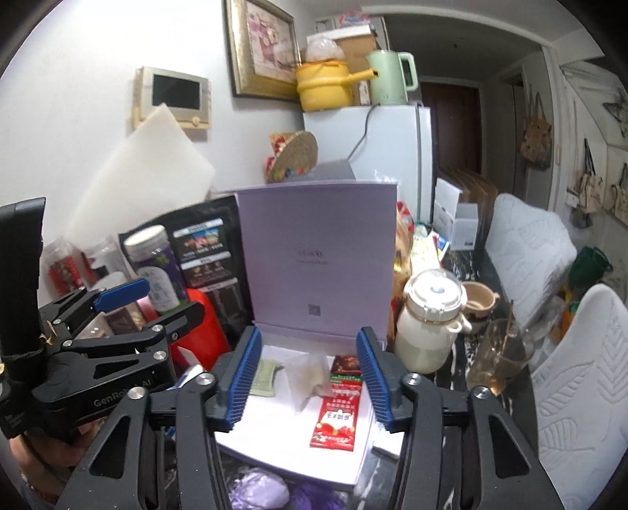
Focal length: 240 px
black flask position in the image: Not visible
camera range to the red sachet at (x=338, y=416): 0.286 m
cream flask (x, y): (x=428, y=326)
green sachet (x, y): (x=267, y=373)
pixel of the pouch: (x=308, y=373)
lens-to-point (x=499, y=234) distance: 0.576 m
